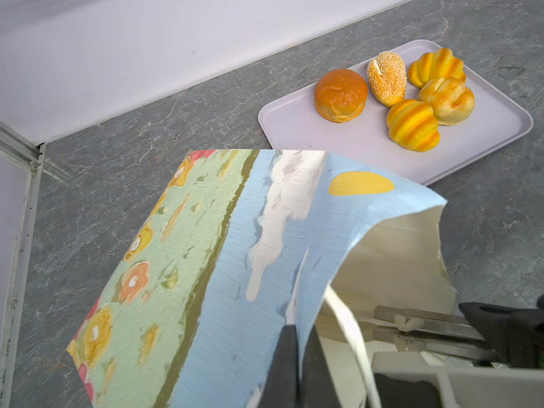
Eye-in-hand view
Query: To center the round brown bun at (341, 87) on the gripper's axis, what sideways and vertical motion is required?
A. 8.6 centimetres to the left, 5.7 centimetres down
B. 8.6 centimetres to the left, 5.7 centimetres up
C. 8.6 centimetres to the right, 5.7 centimetres up
D. 8.6 centimetres to the right, 5.7 centimetres down
Result: C.
Query: How far must I push the gripper forward so the fingertips line up with the round brown bun at (341, 87)?
A. 23.7 centimetres
B. 9.1 centimetres
C. 38.4 centimetres
D. 14.7 centimetres
Result: C.
